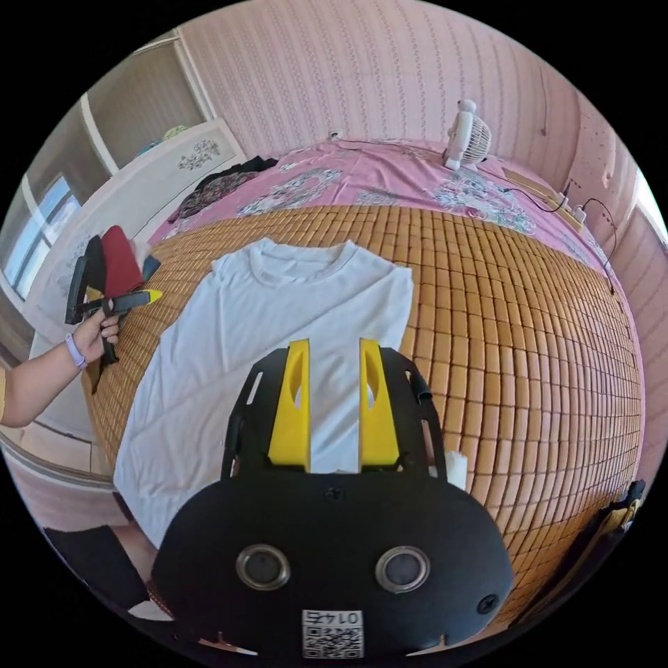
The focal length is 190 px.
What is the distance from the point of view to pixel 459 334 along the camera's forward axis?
0.665 feet

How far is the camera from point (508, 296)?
0.210 metres

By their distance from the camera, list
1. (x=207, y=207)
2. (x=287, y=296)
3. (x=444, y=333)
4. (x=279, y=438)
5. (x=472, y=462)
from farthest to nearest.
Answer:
(x=207, y=207) > (x=287, y=296) > (x=444, y=333) > (x=472, y=462) > (x=279, y=438)

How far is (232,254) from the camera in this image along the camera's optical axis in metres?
0.345

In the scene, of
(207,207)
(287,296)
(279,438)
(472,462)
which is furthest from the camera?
(207,207)

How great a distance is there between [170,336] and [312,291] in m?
0.287

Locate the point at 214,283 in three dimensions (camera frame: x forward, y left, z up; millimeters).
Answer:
(324, 231, 110)

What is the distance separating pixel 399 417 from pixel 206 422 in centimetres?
25.0

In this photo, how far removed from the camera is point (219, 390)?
8.93 inches

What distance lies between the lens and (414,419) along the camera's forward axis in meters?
0.069

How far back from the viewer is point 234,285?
31.4 centimetres

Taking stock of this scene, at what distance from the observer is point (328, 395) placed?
0.200 meters

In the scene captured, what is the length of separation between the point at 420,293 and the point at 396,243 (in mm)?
108

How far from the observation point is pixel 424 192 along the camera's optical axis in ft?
1.193

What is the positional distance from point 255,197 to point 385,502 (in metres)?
0.785

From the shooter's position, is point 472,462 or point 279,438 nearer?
point 279,438

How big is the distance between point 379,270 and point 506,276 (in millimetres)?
208

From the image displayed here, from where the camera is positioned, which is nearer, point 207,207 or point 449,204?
point 449,204

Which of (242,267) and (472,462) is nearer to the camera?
(472,462)

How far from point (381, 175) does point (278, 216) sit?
0.327m

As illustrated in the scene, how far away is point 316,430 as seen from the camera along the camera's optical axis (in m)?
0.186

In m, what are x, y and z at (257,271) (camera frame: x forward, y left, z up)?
(0.309, 0.134, 0.121)

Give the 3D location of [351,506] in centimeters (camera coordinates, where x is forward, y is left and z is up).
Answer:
(4.1, -0.4, -4.4)
